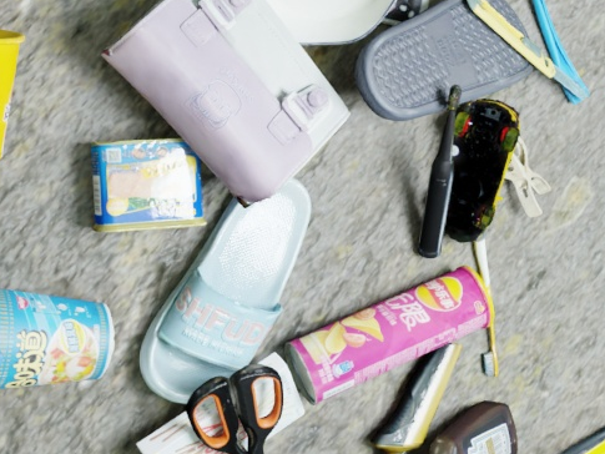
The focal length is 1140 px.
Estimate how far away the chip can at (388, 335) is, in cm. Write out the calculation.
Edge pixels: (296, 377), (487, 292)
Real size parallel to the image plane ≈ 21.6 cm
Size in pixels = √((487 − 296)² + (377 − 292)²) = 209 px
Distance from the camera = focal length × real size ÷ size in pixels = 1140 × 21.6 ÷ 209 = 117.8 cm
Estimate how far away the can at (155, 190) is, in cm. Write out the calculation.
Edge pixels: (92, 185), (202, 185)
Real size parallel to the image plane ≈ 10.3 cm
Size in pixels = 202 − 92 = 110 px
Distance from the camera = focal length × real size ÷ size in pixels = 1140 × 10.3 ÷ 110 = 106.7 cm
